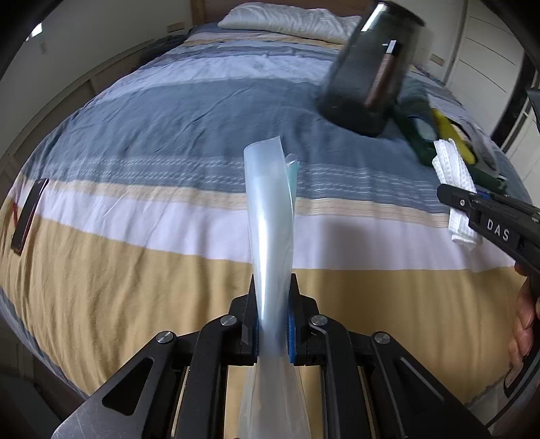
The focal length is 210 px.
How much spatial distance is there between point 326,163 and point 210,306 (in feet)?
0.662

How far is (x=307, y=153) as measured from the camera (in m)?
0.245

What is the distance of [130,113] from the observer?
0.319m

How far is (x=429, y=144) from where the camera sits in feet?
0.853

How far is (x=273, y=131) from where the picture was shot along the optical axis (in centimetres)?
26.6

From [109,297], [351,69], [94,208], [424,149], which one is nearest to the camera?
[109,297]

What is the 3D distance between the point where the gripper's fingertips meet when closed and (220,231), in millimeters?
81

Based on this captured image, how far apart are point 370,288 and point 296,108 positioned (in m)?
0.294

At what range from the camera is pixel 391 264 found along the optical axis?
176mm

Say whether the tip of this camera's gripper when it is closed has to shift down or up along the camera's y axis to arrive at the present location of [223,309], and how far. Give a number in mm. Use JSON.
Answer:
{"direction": "down", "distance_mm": 29}

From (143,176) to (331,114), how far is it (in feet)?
0.965

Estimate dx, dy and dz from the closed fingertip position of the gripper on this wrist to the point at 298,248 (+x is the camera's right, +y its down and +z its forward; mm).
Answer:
(24, -18, 54)

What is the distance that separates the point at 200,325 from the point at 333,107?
1.116ft

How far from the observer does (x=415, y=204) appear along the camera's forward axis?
0.216 meters

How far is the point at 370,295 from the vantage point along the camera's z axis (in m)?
0.162

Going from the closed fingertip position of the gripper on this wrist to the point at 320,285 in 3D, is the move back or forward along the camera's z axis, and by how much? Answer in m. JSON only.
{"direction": "forward", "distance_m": 0.037}

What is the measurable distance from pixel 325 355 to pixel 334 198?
0.175 metres

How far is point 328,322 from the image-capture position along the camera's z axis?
0.075 m

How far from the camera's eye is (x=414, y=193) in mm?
225

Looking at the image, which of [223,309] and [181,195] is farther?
[181,195]

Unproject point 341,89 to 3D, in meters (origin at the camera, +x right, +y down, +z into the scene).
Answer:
(0.107, -0.216, 0.257)

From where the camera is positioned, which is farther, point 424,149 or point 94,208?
point 424,149

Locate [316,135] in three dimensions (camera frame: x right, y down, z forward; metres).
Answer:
(0.062, -0.131, 0.268)

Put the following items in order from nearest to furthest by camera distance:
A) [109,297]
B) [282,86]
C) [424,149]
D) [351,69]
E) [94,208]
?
[109,297], [94,208], [351,69], [424,149], [282,86]

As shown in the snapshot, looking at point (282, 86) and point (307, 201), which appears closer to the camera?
point (307, 201)

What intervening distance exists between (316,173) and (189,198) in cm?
14.2

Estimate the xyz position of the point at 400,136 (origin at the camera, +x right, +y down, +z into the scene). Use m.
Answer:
(0.231, -0.166, 0.297)
